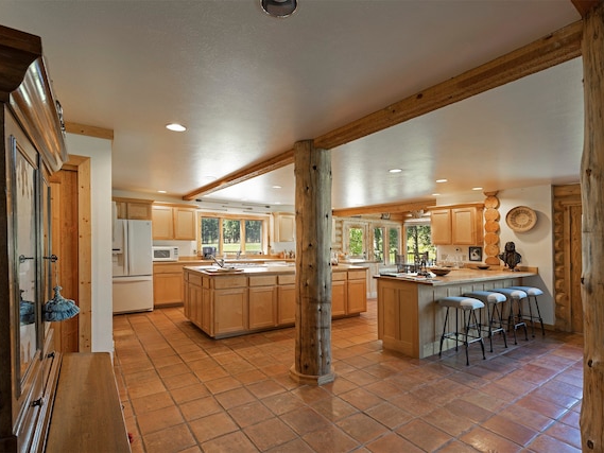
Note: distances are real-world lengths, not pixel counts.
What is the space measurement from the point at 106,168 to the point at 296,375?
2.48 meters

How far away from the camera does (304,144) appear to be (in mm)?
3092

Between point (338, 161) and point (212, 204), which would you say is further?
point (212, 204)

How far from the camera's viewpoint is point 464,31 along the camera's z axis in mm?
1488

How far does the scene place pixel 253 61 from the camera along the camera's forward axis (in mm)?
1698

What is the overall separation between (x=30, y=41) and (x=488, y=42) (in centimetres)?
175

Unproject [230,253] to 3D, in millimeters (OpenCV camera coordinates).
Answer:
(-1697, 633, 8077)

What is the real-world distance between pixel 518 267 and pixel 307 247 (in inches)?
166

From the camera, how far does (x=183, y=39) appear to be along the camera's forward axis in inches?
59.6

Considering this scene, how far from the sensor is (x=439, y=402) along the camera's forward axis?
2793 mm

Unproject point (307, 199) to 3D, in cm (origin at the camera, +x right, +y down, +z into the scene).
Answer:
(5, -24, 310)

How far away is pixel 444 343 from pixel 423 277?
2.73 feet

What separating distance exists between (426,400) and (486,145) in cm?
237

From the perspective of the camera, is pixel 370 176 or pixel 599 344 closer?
pixel 599 344

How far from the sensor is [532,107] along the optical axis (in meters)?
2.34

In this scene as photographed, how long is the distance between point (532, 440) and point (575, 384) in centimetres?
138

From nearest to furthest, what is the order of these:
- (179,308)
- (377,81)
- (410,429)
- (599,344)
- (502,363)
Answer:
(599,344), (377,81), (410,429), (502,363), (179,308)

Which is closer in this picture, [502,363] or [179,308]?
[502,363]

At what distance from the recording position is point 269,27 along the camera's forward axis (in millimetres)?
1428

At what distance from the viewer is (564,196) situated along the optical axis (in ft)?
17.0

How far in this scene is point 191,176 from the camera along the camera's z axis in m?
4.86

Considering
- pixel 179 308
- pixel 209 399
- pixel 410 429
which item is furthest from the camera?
pixel 179 308

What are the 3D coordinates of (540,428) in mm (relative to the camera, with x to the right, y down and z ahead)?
(1710, 1445, 2440)
